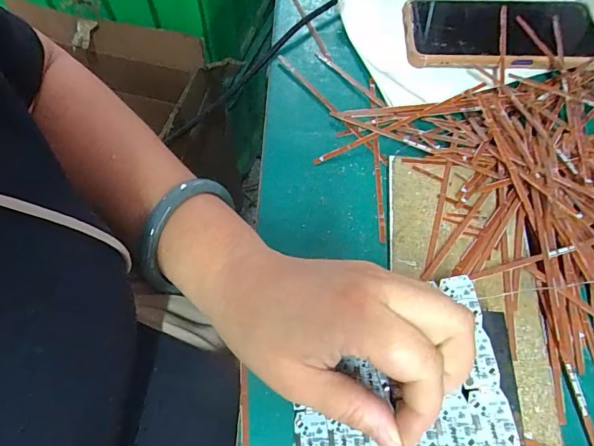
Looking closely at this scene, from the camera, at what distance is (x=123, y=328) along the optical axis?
0.673 feet

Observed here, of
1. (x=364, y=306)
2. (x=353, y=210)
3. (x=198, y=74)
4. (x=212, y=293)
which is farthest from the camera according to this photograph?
(x=198, y=74)

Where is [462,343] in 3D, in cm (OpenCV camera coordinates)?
(7.2, 5.2, 18.3)

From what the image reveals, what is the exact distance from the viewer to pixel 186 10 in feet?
2.233

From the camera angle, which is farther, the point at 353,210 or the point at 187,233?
the point at 353,210

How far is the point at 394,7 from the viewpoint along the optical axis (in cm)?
41.2

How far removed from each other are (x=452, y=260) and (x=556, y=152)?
112 millimetres

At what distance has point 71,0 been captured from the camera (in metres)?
0.745

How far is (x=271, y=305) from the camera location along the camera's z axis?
0.190m

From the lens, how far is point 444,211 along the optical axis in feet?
0.927

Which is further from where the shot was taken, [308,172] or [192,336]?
[308,172]

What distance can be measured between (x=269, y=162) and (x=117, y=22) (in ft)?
1.934

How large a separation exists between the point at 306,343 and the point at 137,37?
735 mm

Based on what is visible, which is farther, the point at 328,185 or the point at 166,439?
the point at 328,185

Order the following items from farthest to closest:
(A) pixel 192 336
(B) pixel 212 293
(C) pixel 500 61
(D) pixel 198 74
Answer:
(D) pixel 198 74 > (C) pixel 500 61 > (A) pixel 192 336 > (B) pixel 212 293

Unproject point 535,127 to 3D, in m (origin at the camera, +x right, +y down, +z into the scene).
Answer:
(0.176, -0.071, 0.307)

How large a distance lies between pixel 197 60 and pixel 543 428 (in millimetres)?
724

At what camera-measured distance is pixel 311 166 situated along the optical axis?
0.313m

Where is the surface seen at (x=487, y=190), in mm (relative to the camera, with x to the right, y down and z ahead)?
(130, -22, 286)

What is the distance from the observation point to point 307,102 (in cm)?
34.3

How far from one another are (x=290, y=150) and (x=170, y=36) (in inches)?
20.72

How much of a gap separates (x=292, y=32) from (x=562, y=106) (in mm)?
229

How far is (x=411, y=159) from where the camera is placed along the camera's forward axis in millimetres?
304
